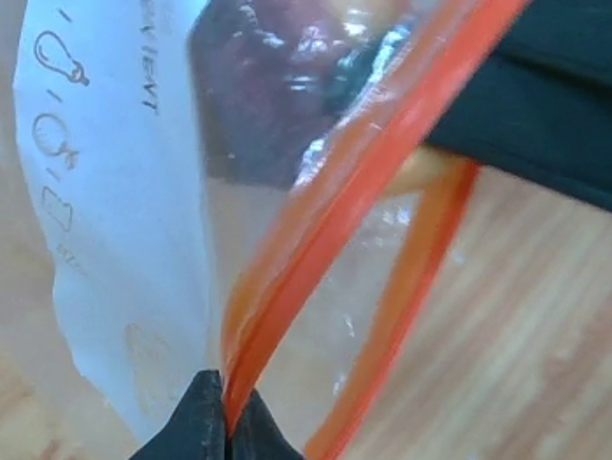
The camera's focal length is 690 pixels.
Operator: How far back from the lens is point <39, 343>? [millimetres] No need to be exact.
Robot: approx. 272 millimeters
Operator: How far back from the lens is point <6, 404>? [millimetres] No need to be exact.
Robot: approx. 256 millimeters
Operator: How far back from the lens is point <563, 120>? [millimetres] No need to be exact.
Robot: approx. 155 millimeters
